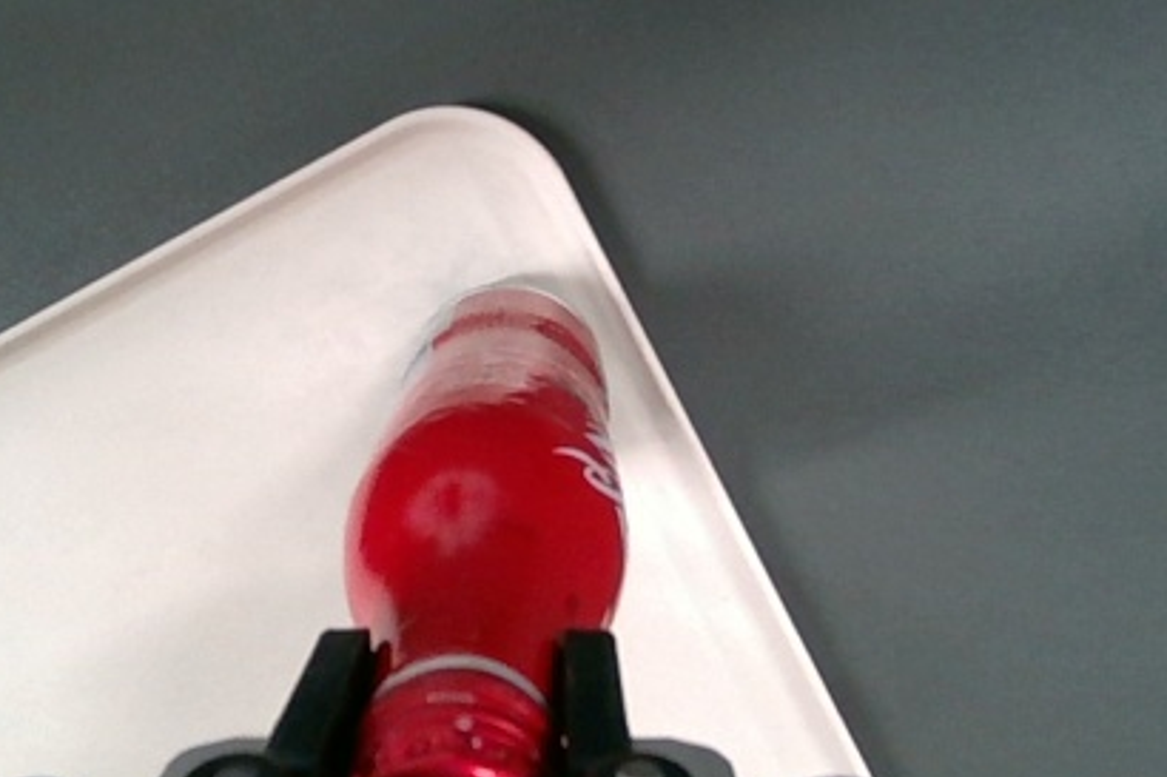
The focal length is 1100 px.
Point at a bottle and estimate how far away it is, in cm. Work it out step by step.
Pixel: (482, 527)
Edges: (355, 617), (608, 623)
Size in the image = sqrt((608 - 355)**2 + (623 - 617)**2) = 253 px
Real size ~ 4.1 cm
Distance = focal length * real size / size in the image = 1100 * 4.1 / 253 = 17.8 cm
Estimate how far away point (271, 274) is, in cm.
29.8
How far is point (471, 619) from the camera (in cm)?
15.4
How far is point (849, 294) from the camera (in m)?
0.292
